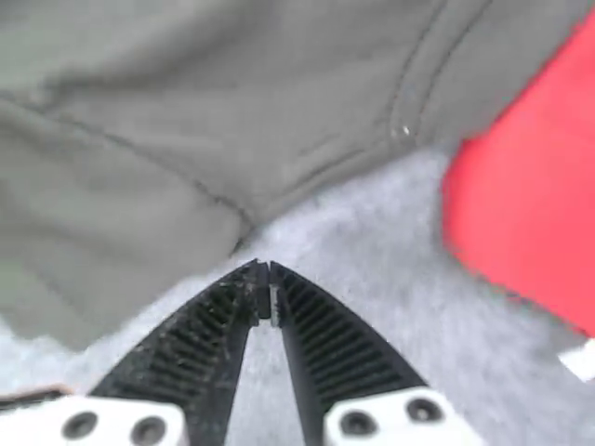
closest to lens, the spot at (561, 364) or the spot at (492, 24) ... spot at (492, 24)
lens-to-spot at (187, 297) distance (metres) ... 0.167
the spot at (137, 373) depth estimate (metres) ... 0.086
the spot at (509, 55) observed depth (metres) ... 0.122
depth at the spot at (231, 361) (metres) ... 0.101
